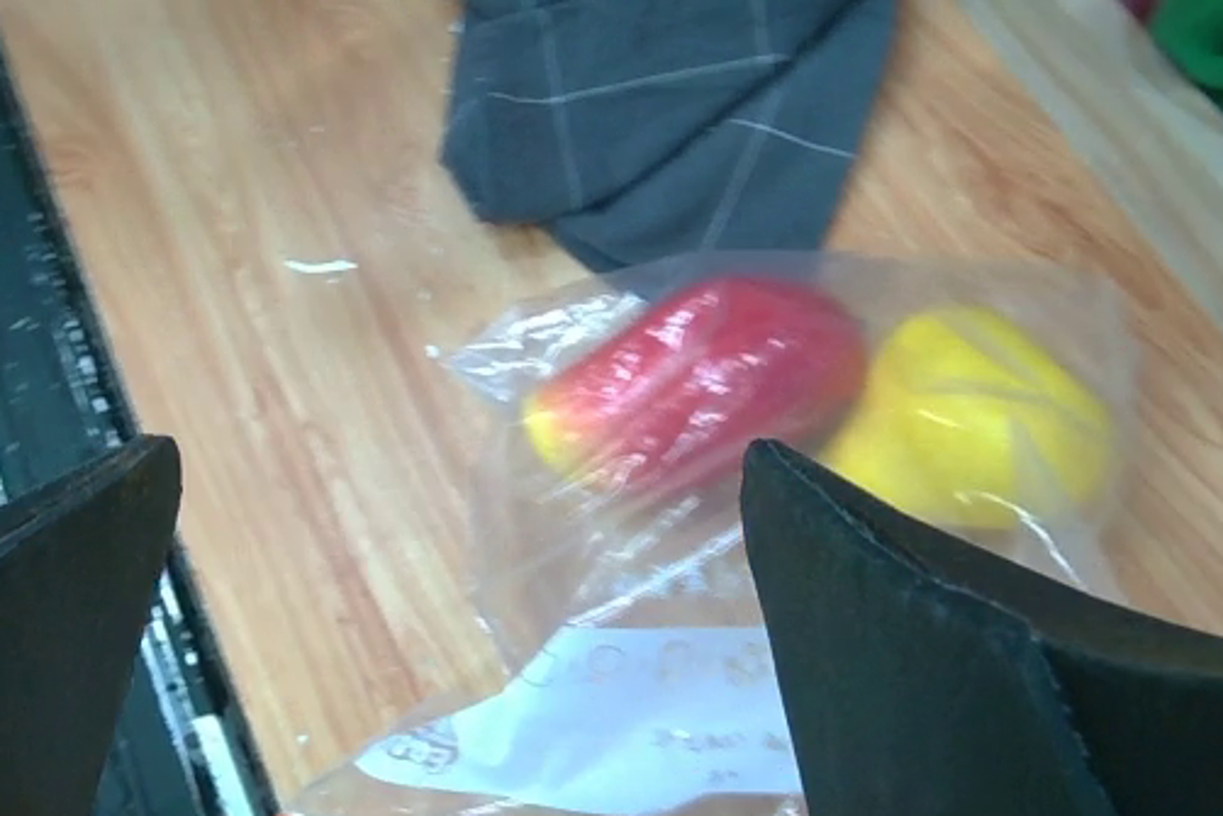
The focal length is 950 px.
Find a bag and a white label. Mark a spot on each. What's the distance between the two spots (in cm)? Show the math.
Bag: pixel (610, 783), depth ≈ 22.9 cm
White label: pixel (627, 722), depth ≈ 23.3 cm
Gap across the image ≈ 1.4 cm
Depth gap = 23.3 - 22.9 = 0.4 cm
Total distance = √(gap across the image² + depth gap²) = √(1.4² + 0.4²) = 1.5 cm
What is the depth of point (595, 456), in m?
0.322
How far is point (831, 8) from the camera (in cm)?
38.7
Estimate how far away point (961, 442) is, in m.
0.284
